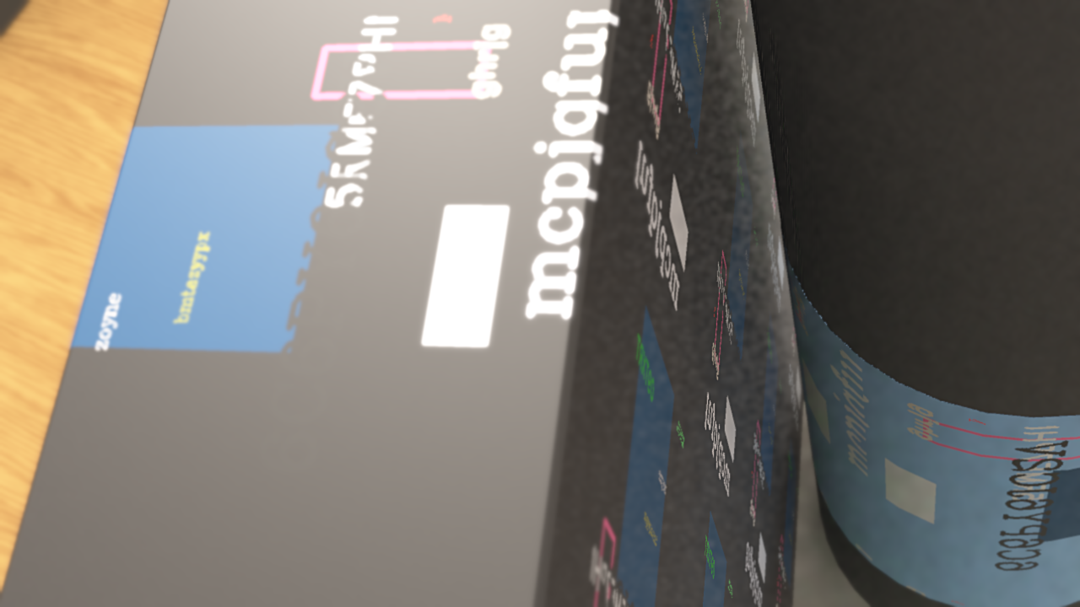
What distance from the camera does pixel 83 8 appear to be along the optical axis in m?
1.591

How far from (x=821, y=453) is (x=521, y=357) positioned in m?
0.218

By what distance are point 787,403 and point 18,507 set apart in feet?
3.583

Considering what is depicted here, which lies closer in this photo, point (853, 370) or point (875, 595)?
point (853, 370)

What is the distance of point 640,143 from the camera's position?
0.573 feet

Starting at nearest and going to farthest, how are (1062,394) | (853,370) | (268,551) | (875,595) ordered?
(268,551), (1062,394), (853,370), (875,595)

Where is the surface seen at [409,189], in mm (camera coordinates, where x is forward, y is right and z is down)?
(155, -13, -11)

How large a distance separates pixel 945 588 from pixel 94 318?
0.814 ft

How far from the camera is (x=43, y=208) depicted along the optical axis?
148.2cm

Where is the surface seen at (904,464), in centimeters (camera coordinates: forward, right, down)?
(29.9, 7.0, 3.1)

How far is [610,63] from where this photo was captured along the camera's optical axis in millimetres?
158

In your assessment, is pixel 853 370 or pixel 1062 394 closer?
pixel 1062 394

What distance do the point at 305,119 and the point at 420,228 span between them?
0.019 metres

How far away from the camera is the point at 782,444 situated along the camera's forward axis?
36.8cm

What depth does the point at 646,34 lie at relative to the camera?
17.7 cm

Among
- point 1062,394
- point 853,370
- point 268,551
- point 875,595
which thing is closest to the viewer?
point 268,551

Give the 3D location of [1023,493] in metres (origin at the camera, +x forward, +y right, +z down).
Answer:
(0.291, 0.090, 0.035)

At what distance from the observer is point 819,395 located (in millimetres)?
314

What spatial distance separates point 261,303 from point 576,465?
3.5 centimetres

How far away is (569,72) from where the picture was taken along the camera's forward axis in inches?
6.19

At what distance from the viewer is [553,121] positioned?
0.508ft

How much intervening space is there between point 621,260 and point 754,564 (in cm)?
15.9

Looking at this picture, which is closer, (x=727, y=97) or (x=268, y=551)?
(x=268, y=551)
